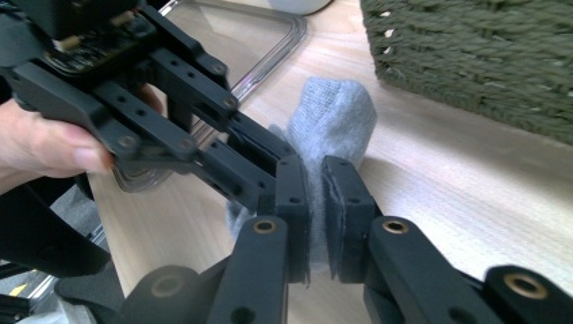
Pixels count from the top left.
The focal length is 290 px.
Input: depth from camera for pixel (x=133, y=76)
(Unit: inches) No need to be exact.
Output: Approximately 6 in.
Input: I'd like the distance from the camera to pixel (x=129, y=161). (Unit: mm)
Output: Pixel (x=129, y=161) sits about 117 mm away.
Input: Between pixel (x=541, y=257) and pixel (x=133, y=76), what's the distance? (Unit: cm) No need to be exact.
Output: Around 19 cm, point to point.
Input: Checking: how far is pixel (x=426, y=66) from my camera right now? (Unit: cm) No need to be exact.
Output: 14 cm or so.
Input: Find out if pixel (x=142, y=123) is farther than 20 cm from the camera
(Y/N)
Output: N
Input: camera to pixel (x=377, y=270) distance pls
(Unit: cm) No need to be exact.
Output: 7 cm or so.
